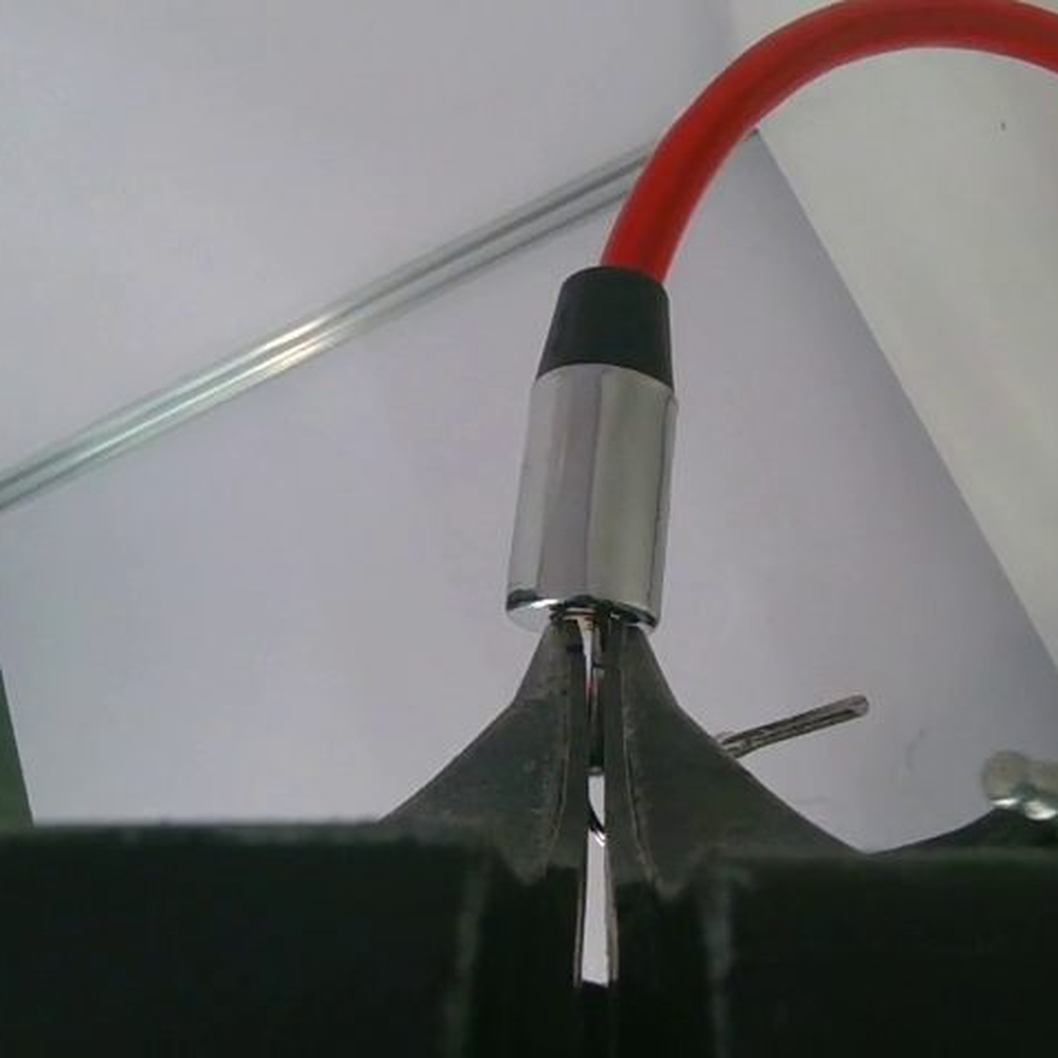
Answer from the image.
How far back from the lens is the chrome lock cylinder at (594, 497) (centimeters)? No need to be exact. roughly 14 centimeters
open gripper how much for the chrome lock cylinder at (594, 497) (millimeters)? roughly 23 millimeters
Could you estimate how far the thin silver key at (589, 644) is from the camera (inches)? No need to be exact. roughly 5 inches
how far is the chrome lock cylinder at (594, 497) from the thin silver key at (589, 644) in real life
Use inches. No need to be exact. roughly 1 inch
